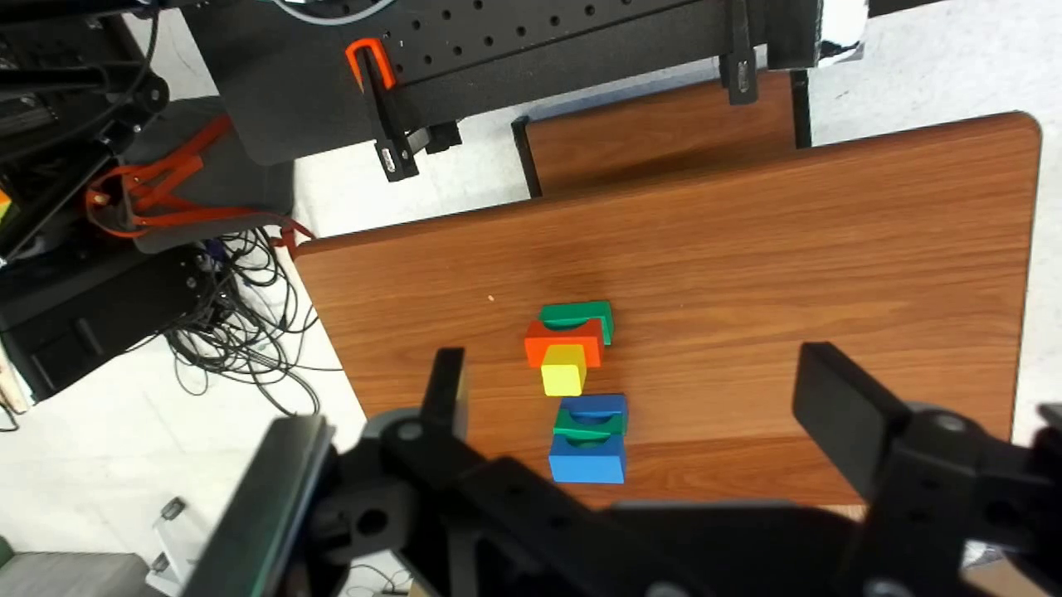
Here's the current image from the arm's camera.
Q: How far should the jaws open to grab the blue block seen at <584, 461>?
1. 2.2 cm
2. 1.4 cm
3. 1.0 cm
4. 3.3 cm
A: 4.
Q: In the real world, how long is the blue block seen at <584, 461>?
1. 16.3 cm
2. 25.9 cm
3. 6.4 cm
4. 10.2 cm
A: 3.
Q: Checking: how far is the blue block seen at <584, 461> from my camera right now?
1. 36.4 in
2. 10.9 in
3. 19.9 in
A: 3.
